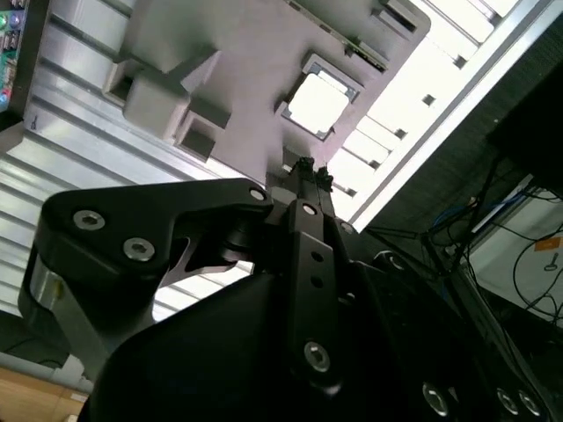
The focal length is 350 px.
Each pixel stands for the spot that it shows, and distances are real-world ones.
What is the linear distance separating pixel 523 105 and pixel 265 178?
3.802ft

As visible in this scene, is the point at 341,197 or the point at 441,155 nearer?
the point at 341,197

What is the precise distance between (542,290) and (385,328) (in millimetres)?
1730

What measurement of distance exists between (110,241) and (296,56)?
273 mm

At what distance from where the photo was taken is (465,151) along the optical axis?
124.7 centimetres

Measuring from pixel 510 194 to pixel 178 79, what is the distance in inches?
45.07

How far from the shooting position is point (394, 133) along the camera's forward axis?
1.137 feet

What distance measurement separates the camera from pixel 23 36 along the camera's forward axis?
0.286 m

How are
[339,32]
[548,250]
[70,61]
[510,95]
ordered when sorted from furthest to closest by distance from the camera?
[548,250] → [510,95] → [70,61] → [339,32]

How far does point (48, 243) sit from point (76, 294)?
1.2cm

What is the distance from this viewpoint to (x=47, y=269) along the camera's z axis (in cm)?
7.3

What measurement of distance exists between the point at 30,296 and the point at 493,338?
4.098 ft

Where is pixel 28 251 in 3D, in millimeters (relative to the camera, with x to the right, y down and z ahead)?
(-317, 54, 435)

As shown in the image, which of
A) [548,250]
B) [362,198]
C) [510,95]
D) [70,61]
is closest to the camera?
[70,61]

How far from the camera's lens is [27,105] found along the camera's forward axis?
0.322 m

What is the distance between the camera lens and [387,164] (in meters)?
0.364

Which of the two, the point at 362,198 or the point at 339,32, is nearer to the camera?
the point at 339,32

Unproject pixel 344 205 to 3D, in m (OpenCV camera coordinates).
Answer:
(0.072, -0.005, 0.391)

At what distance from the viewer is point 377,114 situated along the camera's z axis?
33.6 centimetres

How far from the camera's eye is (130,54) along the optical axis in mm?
305

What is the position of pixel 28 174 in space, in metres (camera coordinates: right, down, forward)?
(-0.274, -0.038, 0.377)

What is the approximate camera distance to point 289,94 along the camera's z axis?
1.048 ft

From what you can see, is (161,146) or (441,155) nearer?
(161,146)
